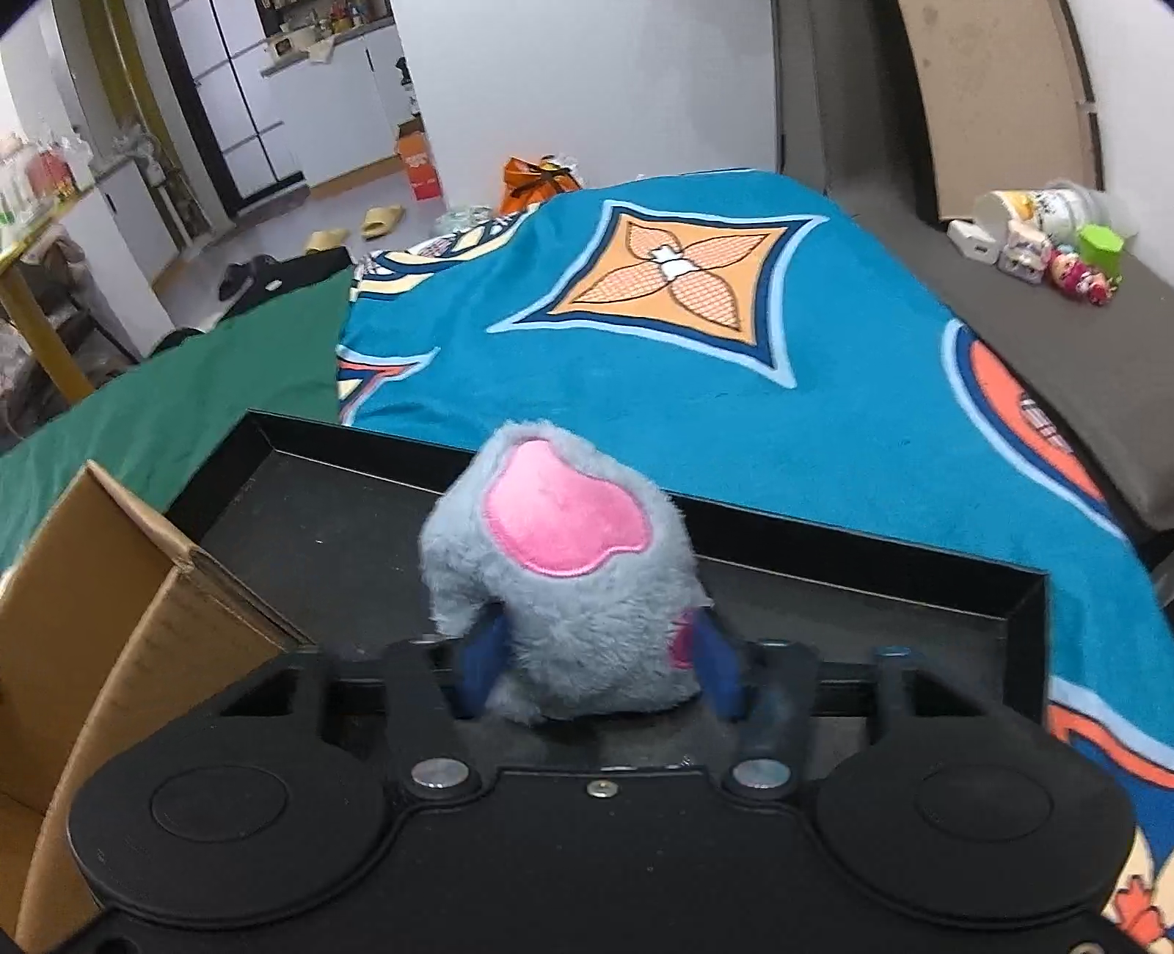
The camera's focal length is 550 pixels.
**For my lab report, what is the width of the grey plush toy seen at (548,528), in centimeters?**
Maybe 6.9 centimeters.

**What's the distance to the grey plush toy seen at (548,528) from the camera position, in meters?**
0.127 meters.

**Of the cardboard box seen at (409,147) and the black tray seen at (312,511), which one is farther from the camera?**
The cardboard box, by depth.

